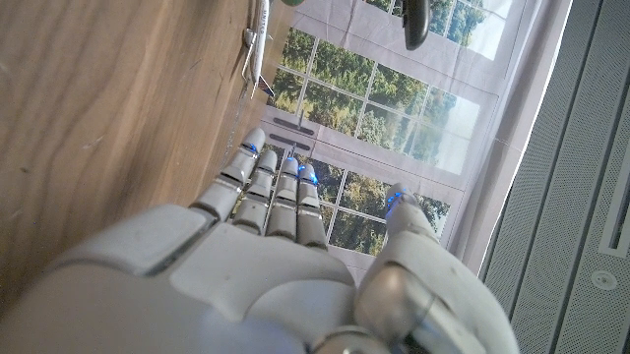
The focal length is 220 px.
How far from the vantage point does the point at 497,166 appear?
746mm

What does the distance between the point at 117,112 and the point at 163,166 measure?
0.251ft

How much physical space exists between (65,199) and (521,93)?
3.458ft

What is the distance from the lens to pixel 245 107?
418 millimetres

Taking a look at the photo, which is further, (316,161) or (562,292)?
(562,292)

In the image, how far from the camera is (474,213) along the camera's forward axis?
2.494 feet

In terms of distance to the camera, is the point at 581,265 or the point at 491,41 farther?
the point at 581,265

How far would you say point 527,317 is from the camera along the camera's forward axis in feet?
3.646

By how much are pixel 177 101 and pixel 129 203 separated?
85mm

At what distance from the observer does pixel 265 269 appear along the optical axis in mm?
64

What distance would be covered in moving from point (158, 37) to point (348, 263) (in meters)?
0.683

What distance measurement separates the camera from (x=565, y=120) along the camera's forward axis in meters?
1.127

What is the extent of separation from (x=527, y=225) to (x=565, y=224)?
5.93 inches

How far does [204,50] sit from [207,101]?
0.175ft

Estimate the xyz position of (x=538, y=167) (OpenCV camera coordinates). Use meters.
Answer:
(1.195, -0.085, 1.198)

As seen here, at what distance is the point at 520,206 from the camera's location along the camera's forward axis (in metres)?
1.246

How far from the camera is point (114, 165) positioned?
14.2cm

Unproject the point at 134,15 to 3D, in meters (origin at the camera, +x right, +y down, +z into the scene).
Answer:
(-0.101, -0.086, 0.121)

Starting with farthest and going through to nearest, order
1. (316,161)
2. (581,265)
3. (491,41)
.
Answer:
(581,265) > (491,41) > (316,161)

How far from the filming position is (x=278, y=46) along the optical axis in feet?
1.794

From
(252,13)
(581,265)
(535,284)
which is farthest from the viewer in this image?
(535,284)

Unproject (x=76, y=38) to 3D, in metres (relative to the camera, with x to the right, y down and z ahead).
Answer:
(-0.106, -0.059, 0.097)

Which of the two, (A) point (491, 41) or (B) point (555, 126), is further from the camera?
(B) point (555, 126)
